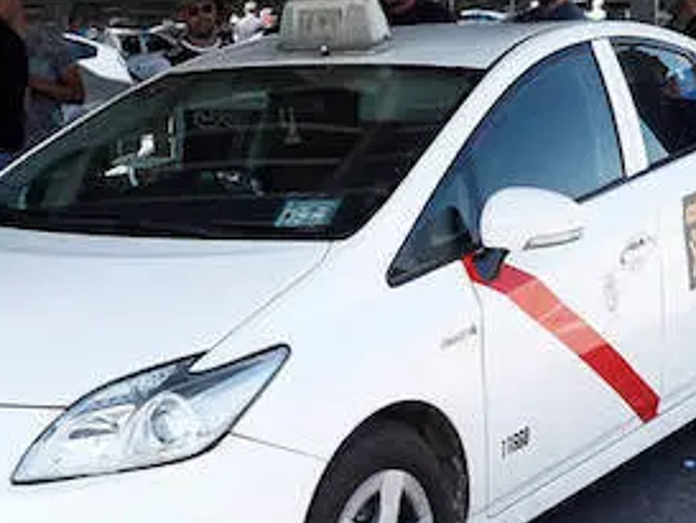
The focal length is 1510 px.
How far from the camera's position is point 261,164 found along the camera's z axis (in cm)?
420

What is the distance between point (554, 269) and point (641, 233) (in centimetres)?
55

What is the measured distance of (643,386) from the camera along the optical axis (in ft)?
14.8

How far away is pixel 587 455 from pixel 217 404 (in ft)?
4.93

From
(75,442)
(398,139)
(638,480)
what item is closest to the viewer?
(75,442)

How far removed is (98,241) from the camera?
3996 millimetres

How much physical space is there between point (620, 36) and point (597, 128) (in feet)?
1.71

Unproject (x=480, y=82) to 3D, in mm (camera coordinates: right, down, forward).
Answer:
(371, -500, 4255)

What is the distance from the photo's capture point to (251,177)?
4171 mm

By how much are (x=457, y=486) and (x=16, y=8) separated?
4578 millimetres

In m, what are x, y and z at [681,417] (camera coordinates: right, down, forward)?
(1.06, 0.50, 4.83)

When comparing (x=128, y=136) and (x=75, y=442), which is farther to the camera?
(x=128, y=136)

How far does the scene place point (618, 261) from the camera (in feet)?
14.3

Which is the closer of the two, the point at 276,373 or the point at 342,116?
the point at 276,373

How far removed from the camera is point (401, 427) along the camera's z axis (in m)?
3.52

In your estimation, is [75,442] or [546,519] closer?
[75,442]

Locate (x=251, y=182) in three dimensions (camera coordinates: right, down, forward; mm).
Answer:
(-268, -218, 4151)

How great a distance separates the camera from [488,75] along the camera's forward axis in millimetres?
4291

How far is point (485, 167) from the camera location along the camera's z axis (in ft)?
13.4

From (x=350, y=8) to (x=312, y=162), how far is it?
0.80 meters

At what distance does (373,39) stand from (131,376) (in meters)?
1.93

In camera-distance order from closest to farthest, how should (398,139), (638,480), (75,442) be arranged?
1. (75,442)
2. (398,139)
3. (638,480)

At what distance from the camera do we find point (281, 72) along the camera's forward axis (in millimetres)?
4681
